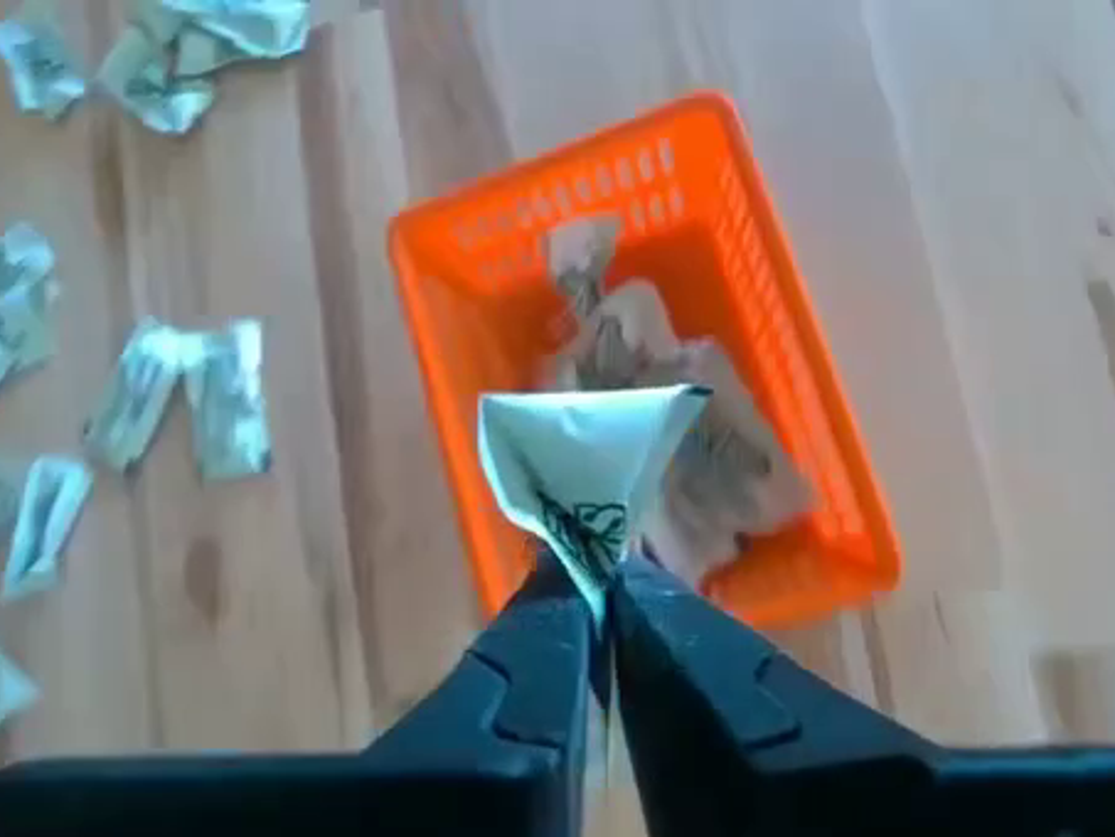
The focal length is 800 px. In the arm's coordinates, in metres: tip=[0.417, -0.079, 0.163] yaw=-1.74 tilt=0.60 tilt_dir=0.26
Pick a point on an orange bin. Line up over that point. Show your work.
Orange bin: pixel (825, 503)
Going straight down, the gripper lands at: (697, 586)
Gap right in the image ≈ 0.041 m
Gap up in the image ≈ 0.025 m
Image right, in the arm's axes = (cos(yaw), sin(yaw)) = (cos(-1.74), sin(-1.74)) = (-0.168, -0.986)
Image up, in the arm's axes = (-sin(yaw), cos(yaw)) = (0.986, -0.168)
Move = gap right · image right + gap up · image up = 0.041 · (-0.168, -0.986) + 0.025 · (0.986, -0.168) = (0.018, -0.045) m
New position = tip + move = (0.417, -0.079) + (0.018, -0.045) = (0.435, -0.124) m
Distance to move = √(0.018² + (-0.045)²) = 0.048 m
Lined up already (within 0.02 m)? 0.048 ≥ 0.02, so no
